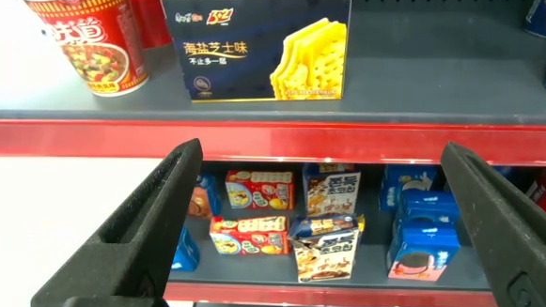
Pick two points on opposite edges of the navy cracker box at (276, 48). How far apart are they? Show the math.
Actual size ≈ 15.7 cm
Edge pixels: (176, 48), (346, 48)
Size in the image = 346 - 176 = 170 px
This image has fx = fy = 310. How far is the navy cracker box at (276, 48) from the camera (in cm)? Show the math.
Depth = focal length * actual size / size in the image = 310 * 15.7 / 170 = 28.6 cm
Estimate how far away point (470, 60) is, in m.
0.377
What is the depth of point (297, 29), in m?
0.268
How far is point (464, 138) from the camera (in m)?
0.302
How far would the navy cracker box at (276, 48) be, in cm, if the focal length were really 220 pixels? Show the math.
Depth = focal length * actual size / size in the image = 220 * 15.7 / 170 = 20.3 cm
